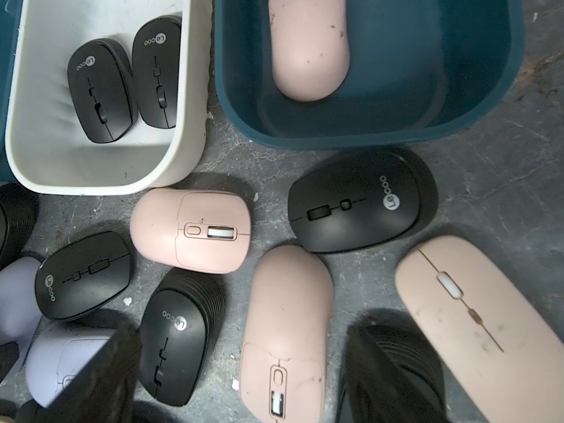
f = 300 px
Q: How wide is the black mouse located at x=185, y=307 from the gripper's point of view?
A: 59 millimeters
